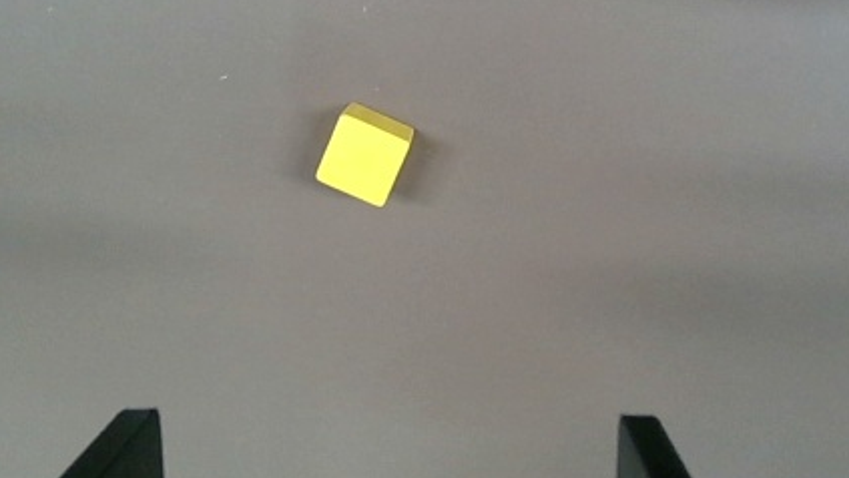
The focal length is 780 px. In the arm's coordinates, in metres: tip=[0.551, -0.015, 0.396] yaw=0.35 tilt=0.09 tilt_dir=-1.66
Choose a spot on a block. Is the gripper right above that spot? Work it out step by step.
Block: at (370, 143)
Spot straight below the gripper: (449, 125)
Offset right in the picture ≈ -0.050 m
Offset up in the picture ≈ -0.004 m
Picture right, in the arm's axes = (cos(yaw), sin(yaw)) = (cos(0.35), sin(0.35)) = (0.939, 0.343)
Picture up, in the arm's axes = (-sin(yaw), cos(yaw)) = (-0.343, 0.939)
Move = offset right * picture right + offset up * picture up = -0.050 * (0.939, 0.343) + (-0.004) * (-0.343, 0.939) = (-0.046, -0.021) m
New position = tip + move = (0.551, -0.015) + (-0.046, -0.021) = (0.505, -0.036) m
Distance to move = sqrt((-0.046)^2 + (-0.021)^2) = 0.051 m
Lined up (within 0.02 m)? 0.051 >= 0.02, so no
